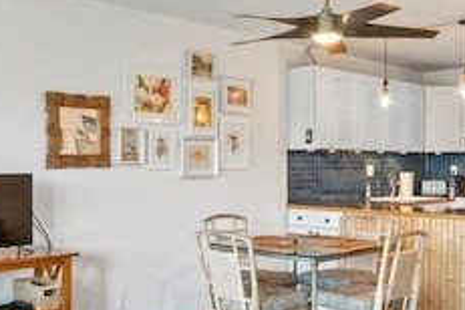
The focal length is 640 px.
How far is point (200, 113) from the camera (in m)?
5.043
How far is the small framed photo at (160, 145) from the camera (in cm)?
477.3
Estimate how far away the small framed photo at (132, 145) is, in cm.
459.4
